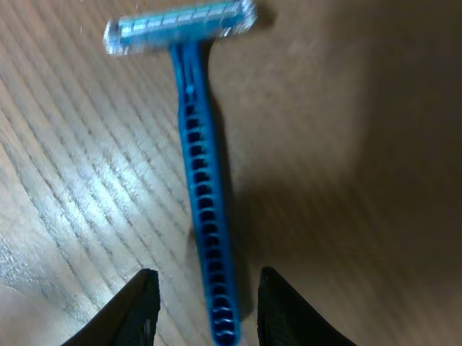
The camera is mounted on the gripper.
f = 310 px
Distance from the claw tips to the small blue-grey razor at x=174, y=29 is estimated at 0.081 m.
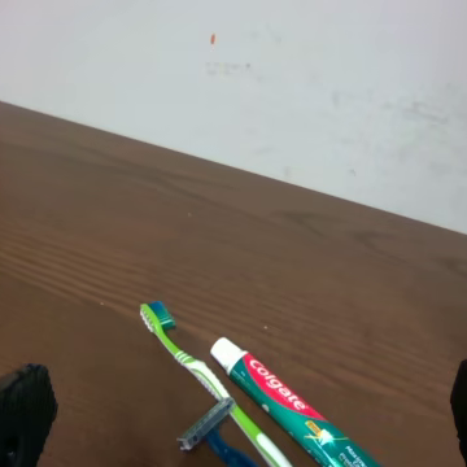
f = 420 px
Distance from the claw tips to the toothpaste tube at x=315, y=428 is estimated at 0.196 m.
